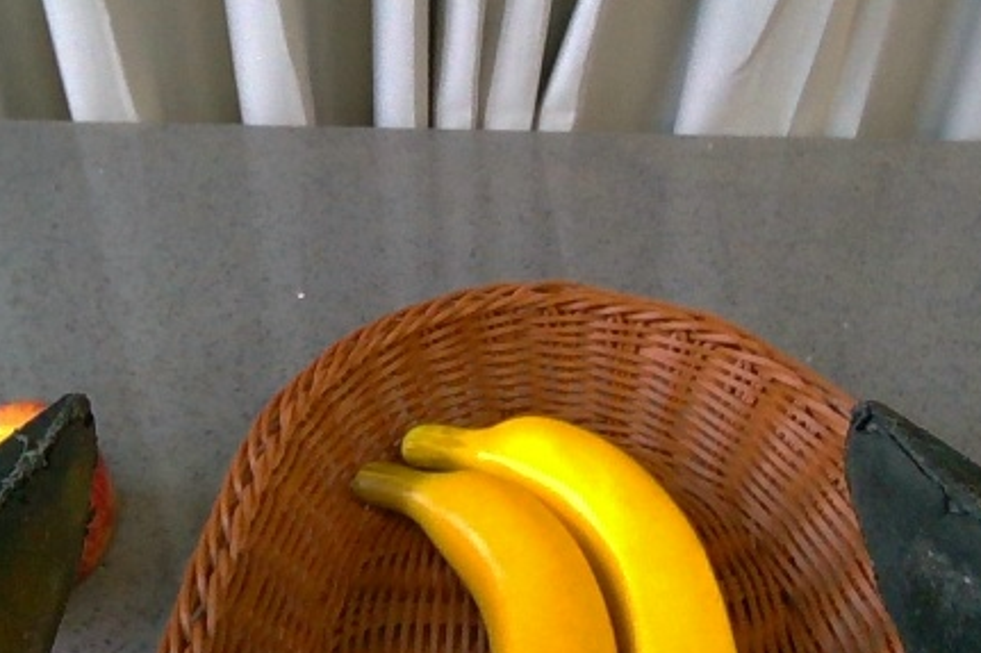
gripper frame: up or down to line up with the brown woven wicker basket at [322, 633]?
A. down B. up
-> A
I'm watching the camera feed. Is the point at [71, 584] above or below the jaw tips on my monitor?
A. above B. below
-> B
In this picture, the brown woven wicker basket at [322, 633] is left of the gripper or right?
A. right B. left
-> B
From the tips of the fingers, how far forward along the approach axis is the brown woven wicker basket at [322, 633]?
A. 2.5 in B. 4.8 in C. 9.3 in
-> B
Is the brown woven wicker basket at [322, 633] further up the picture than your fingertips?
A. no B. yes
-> A
